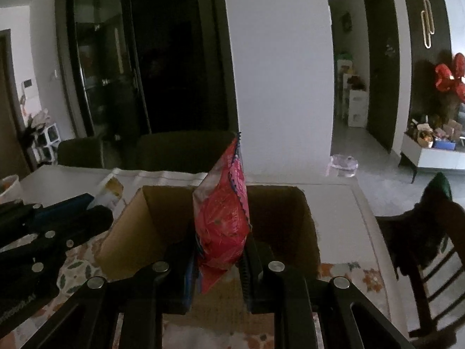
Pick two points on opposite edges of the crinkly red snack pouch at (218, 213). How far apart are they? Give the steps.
Real span ≈ 2.4 cm
Edge pixels: (193, 216), (249, 210)
Apparent span = sqrt((249 - 193)^2 + (216 - 210)^2) = 56 px
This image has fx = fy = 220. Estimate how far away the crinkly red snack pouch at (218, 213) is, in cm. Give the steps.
Depth = focal length * real span / apparent span = 220 * 2.4 / 56 = 9.4 cm
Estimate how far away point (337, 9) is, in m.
2.72
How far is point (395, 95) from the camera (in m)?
1.80
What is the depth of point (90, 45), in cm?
141.9
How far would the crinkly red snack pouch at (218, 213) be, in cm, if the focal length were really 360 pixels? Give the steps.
Depth = focal length * real span / apparent span = 360 * 2.4 / 56 = 15.4 cm
